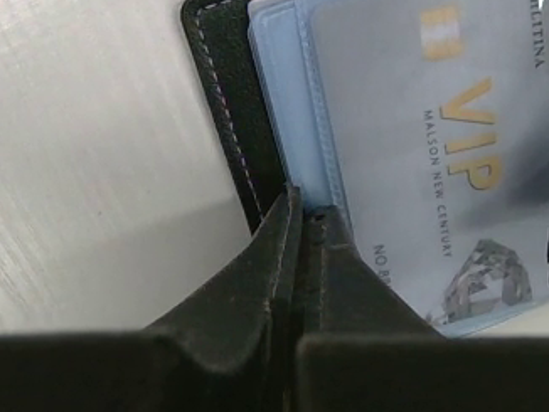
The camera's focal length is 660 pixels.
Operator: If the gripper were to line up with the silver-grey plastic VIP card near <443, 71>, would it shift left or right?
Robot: Right.
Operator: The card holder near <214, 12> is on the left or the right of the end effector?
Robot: Left.
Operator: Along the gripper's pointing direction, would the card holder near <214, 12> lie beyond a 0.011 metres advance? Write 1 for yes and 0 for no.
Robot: 1
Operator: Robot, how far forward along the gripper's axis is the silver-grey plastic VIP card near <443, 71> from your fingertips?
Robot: 2.1 centimetres.
